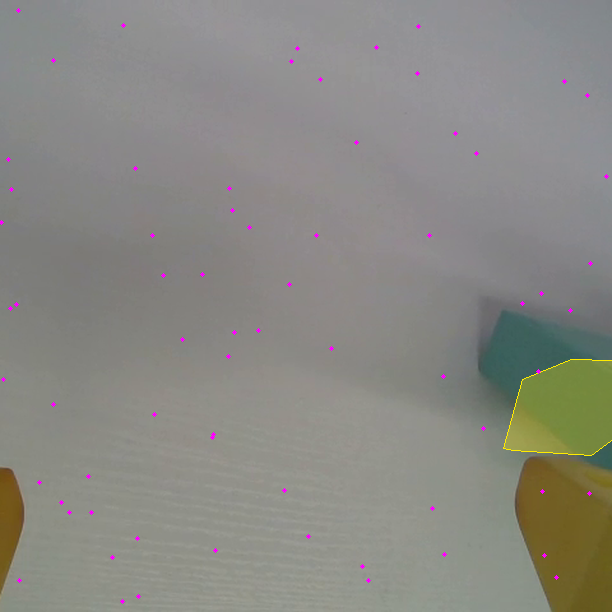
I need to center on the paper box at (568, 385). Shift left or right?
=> right
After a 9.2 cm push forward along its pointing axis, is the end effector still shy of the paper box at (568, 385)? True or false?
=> true
